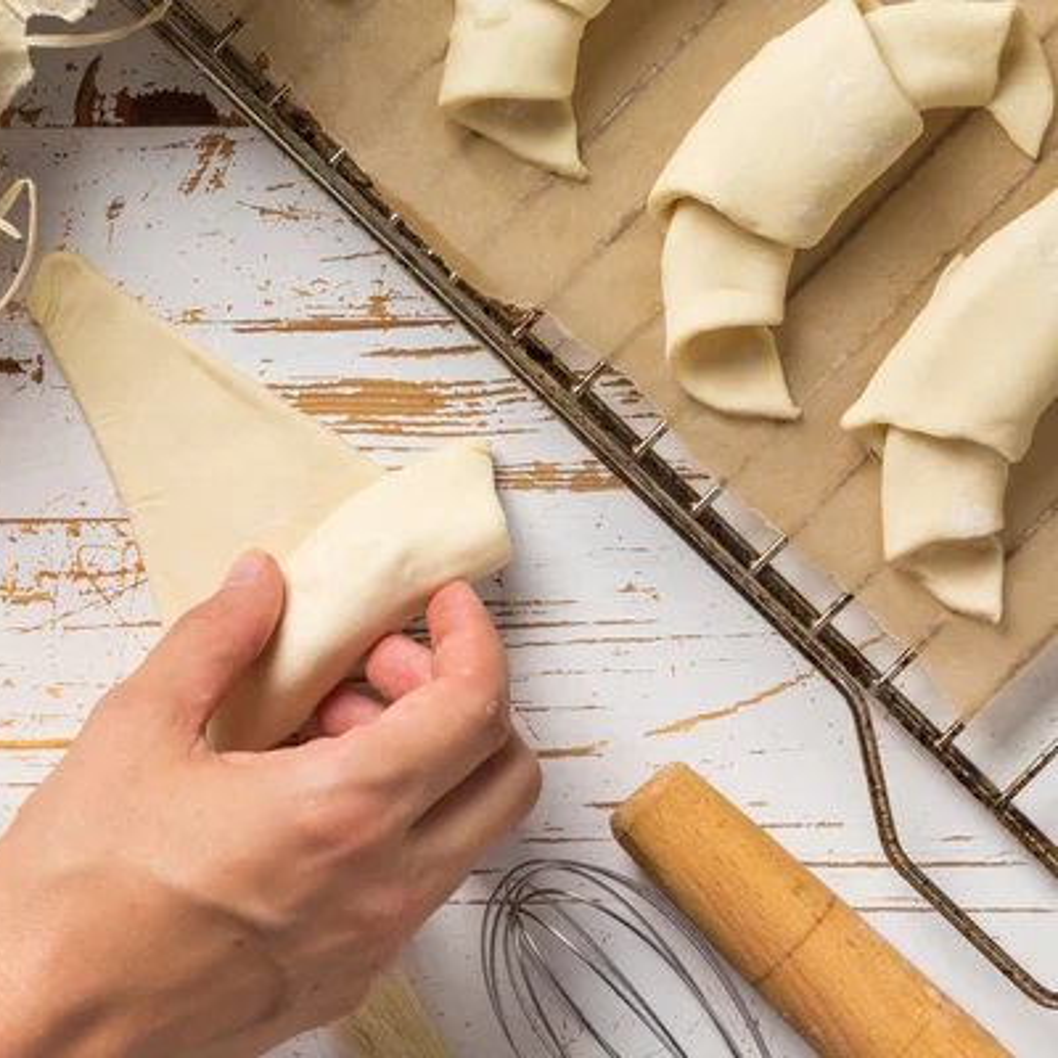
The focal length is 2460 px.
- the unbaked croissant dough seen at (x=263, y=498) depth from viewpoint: 55.2 cm.
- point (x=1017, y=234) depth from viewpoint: 51.9 cm.
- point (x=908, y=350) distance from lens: 52.4 cm.
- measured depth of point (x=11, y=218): 55.9 cm.
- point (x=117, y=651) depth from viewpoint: 56.3 cm.
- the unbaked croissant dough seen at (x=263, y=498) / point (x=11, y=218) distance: 8.6 cm.
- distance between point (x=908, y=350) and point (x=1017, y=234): 3.3 cm.
